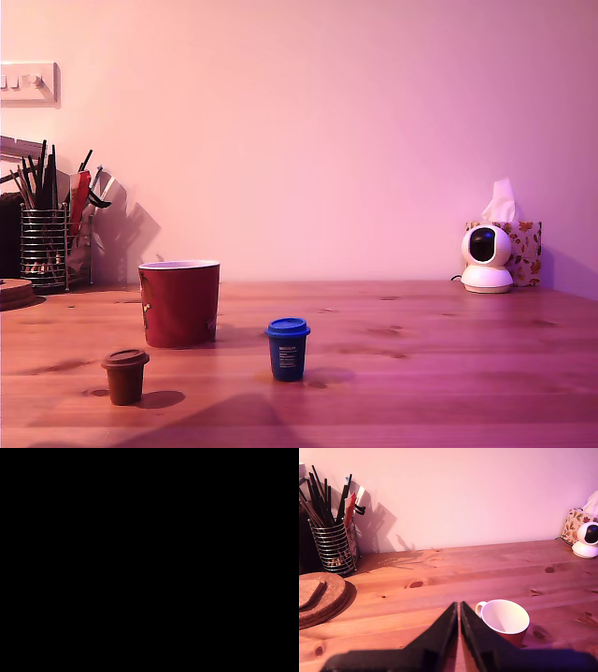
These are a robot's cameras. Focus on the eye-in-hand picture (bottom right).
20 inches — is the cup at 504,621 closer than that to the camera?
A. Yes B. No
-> A
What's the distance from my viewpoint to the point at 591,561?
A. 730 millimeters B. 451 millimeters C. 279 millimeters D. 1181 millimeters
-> A
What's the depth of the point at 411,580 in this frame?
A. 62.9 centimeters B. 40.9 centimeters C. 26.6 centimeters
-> A
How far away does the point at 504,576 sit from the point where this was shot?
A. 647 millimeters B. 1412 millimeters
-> A
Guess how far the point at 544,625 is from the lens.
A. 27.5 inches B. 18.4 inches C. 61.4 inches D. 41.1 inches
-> B
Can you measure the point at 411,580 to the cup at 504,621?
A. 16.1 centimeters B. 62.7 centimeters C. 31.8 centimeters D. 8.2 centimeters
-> C
